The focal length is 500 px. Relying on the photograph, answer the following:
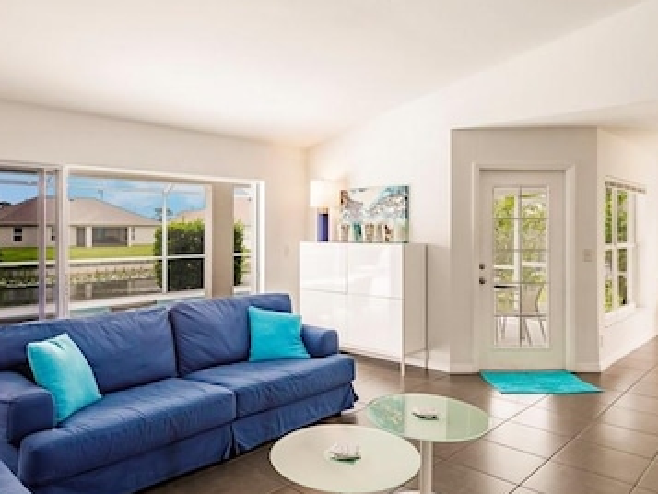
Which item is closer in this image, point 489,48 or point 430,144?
point 489,48

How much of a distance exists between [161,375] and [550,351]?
3788mm

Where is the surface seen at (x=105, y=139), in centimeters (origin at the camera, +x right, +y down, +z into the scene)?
(-199, -96, 431)

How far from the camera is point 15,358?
2805mm

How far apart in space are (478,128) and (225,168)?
2649 mm

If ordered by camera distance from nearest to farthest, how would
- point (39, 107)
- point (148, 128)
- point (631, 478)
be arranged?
point (631, 478) → point (39, 107) → point (148, 128)

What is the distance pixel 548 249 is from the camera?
5.15 metres

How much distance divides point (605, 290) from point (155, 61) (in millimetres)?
4925

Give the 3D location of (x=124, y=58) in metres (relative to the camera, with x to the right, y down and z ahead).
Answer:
(-1.42, -1.31, 3.34)

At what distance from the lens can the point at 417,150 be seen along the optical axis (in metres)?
5.32

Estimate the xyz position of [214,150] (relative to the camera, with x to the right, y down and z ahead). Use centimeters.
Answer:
(-124, -105, 529)

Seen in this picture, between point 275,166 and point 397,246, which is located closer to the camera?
point 397,246

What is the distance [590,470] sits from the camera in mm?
3083

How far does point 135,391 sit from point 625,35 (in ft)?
14.2

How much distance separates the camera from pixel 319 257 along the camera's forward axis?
5.60 meters

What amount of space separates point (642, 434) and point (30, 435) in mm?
3827

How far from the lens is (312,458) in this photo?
84.3 inches

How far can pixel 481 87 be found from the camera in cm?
479

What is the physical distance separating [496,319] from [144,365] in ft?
11.5

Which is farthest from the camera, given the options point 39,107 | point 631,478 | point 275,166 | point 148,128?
point 275,166

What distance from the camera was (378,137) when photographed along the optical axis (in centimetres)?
567

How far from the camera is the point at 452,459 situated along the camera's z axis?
125 inches

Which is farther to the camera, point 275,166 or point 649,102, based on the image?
point 275,166
